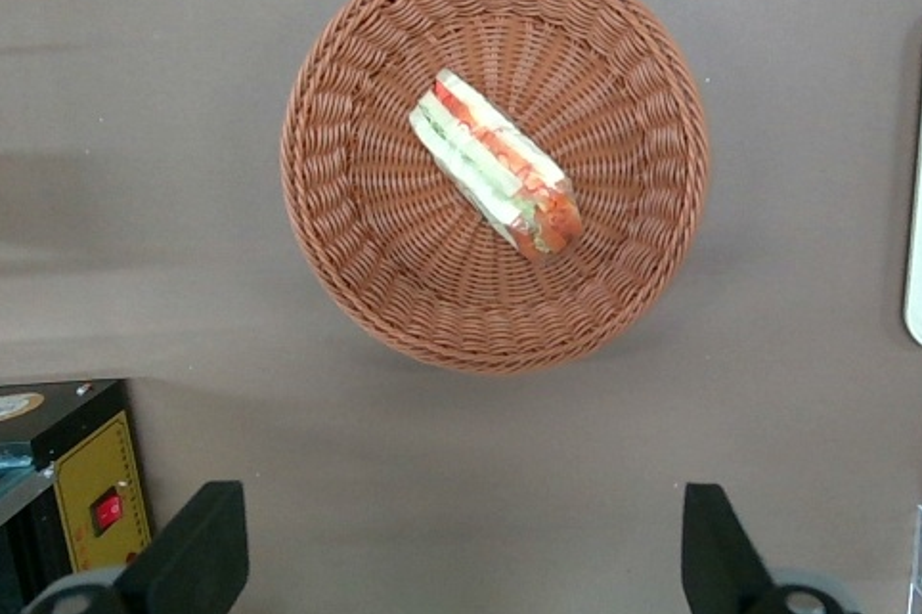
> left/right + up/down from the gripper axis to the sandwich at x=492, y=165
Left by 6mm; up by 58mm.
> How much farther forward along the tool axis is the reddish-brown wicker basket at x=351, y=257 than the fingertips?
387mm.
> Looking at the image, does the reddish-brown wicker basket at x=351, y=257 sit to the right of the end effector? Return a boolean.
False
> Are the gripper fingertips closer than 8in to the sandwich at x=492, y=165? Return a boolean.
False
